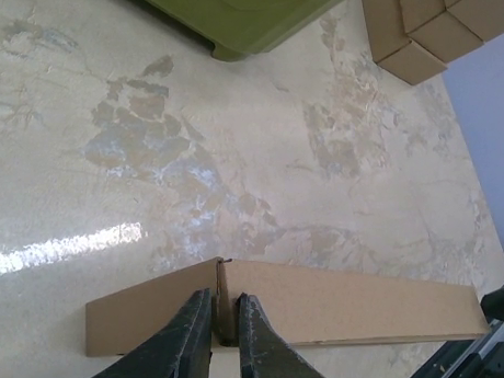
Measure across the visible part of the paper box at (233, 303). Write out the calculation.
Actual size ≈ 23.2 cm
Edge pixels: (86, 310), (475, 293)
Apparent size = √((475 - 86)² + (310 - 293)²) = 389 px
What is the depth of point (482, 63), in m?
0.680
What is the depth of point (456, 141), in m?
0.658
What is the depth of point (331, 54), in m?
0.485
